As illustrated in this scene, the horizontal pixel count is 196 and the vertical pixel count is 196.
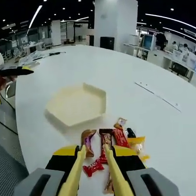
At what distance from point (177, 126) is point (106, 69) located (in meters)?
0.54

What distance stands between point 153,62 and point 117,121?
7.606ft

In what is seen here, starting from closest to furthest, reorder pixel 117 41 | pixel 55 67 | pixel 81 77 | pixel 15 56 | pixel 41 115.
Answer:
pixel 41 115 < pixel 81 77 < pixel 55 67 < pixel 117 41 < pixel 15 56

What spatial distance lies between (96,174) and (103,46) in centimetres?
307.8

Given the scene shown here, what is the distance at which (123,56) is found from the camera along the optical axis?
104.6 centimetres

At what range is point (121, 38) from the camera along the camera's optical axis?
2595 mm

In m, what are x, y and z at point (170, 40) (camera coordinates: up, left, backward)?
(3.563, -4.422, -4.185)

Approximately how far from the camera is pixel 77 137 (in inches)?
10.12

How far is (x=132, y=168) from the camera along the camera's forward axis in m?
0.06

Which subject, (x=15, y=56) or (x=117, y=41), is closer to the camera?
(x=117, y=41)

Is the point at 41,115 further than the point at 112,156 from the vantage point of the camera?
Yes

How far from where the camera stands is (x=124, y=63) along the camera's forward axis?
79.5cm

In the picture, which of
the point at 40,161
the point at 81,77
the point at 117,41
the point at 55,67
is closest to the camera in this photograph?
the point at 40,161

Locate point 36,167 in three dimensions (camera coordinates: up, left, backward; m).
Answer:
(-0.169, 0.152, -0.169)

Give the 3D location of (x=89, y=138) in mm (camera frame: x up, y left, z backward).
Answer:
(-102, 21, -237)

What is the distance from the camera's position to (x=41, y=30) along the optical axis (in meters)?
4.56

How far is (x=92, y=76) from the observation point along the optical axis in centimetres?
55.5

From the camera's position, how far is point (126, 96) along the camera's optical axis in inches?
16.41

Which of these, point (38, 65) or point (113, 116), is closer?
point (113, 116)

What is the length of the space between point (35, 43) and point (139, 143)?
250.69 inches

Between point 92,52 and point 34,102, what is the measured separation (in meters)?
0.93

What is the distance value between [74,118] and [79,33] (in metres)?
6.73

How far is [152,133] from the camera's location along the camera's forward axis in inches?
10.60
